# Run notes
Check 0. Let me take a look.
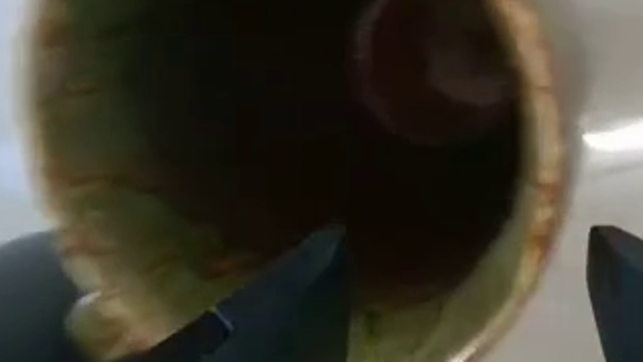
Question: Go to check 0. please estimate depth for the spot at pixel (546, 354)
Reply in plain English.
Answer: Roughly 228 mm from the viewpoint.

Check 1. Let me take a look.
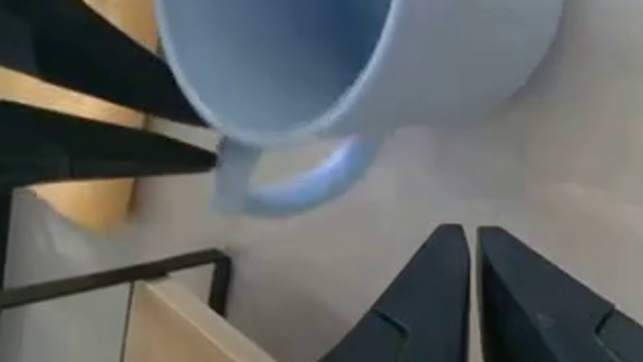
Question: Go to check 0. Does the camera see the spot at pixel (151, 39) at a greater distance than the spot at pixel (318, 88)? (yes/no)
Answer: No.

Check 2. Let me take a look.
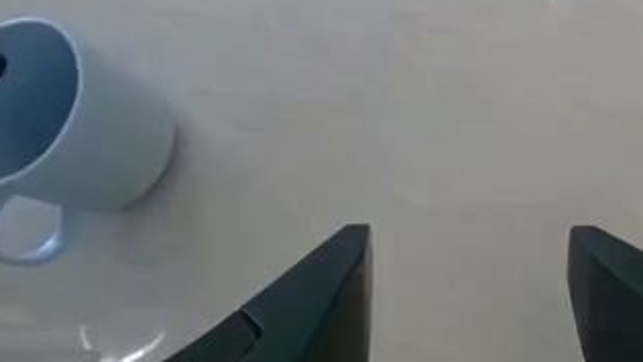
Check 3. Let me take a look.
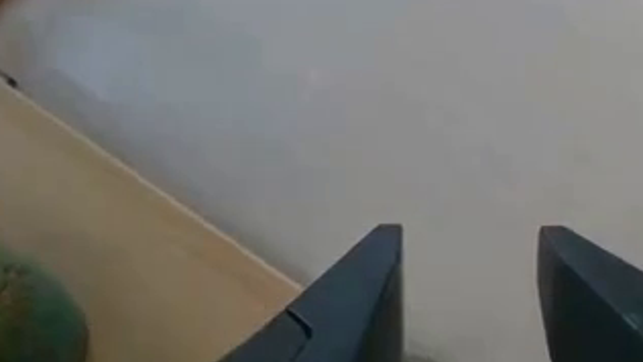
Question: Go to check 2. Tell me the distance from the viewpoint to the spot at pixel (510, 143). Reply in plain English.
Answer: Around 338 mm.

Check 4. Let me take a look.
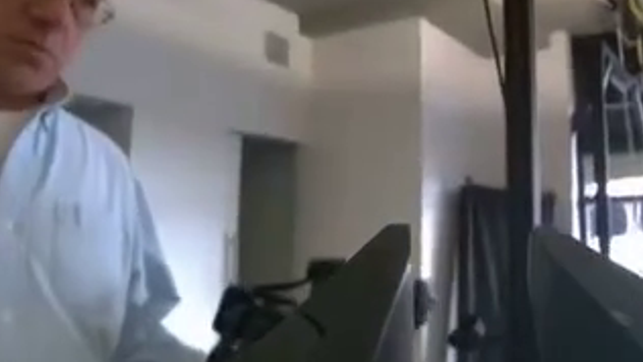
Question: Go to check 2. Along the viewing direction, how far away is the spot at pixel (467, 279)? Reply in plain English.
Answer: About 331 mm.

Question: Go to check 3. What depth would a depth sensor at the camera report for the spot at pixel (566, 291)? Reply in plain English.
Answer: Depth: 89 mm.

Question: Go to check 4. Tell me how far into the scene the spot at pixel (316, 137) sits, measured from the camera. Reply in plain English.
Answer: It's 5271 mm away.

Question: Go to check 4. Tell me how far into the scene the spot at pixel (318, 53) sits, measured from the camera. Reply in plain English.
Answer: Depth: 5475 mm.

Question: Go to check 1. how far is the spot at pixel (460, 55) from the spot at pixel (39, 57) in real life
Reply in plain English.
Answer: About 111 mm.

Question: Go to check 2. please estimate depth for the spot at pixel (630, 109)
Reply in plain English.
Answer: I'd say 318 mm.

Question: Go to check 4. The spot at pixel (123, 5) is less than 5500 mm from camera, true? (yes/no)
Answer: Yes.

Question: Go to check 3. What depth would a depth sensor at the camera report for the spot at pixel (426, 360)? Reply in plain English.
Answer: Looks like 349 mm.

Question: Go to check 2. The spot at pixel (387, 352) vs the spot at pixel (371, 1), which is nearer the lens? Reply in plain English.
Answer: The nearer one is the spot at pixel (387, 352).

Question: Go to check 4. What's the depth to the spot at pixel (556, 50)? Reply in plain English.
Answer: The depth is 5213 mm.

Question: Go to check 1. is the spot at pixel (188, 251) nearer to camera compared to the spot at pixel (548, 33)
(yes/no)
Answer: No.

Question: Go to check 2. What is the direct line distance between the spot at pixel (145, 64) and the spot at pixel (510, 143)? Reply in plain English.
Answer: Best guess: 241 mm.

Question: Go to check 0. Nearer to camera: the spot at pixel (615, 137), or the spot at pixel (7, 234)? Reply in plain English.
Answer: The closer one is the spot at pixel (615, 137).

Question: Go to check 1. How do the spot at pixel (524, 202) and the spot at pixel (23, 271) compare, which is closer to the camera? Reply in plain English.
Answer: The spot at pixel (524, 202) is the nearer one.

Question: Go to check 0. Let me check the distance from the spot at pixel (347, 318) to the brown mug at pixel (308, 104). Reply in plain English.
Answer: Around 103 mm, point to point.

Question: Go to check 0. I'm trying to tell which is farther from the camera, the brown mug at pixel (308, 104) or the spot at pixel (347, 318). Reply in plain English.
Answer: I think the brown mug at pixel (308, 104).

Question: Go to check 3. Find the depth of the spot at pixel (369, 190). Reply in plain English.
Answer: About 395 mm.

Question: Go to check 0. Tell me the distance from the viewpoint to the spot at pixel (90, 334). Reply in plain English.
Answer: About 171 mm from the camera.

